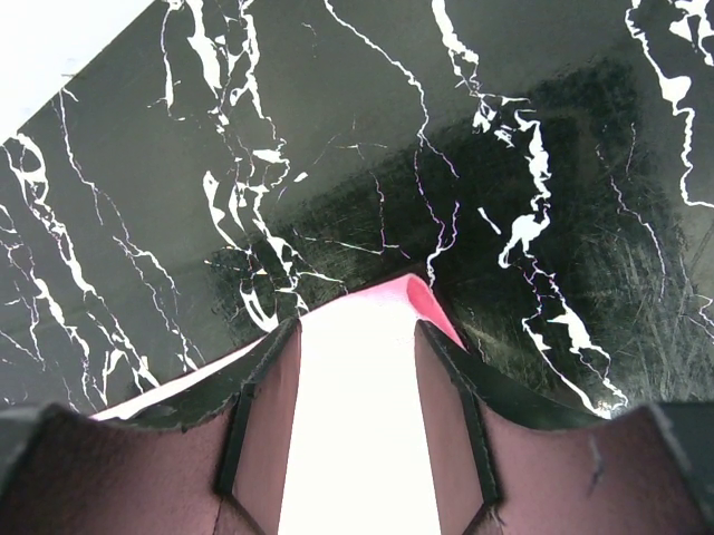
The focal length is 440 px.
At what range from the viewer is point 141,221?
0.683 feet

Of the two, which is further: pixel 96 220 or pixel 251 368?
pixel 96 220

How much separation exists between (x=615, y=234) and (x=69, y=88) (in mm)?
241

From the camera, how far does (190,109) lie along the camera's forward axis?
0.602 ft

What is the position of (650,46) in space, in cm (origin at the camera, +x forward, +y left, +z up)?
(12.4, -8.3, 6.5)

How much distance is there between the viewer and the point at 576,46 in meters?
0.13

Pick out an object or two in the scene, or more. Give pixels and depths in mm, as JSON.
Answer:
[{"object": "table", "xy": [335, 146], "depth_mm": 165}, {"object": "pink t-shirt", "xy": [427, 301], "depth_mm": 167}]

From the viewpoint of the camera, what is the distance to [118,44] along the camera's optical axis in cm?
18.8

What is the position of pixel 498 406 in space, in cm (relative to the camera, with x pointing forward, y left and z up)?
(7.6, -2.4, -2.3)

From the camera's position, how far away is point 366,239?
170 millimetres

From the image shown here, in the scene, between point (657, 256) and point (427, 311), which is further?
point (427, 311)

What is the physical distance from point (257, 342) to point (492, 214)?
0.12 metres

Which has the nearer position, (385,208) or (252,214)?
(385,208)

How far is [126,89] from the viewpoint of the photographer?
0.632 ft

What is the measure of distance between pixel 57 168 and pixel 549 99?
230 millimetres

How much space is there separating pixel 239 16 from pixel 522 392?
0.543ft

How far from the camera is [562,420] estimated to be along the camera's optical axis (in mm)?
66

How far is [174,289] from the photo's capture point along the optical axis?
21.1cm
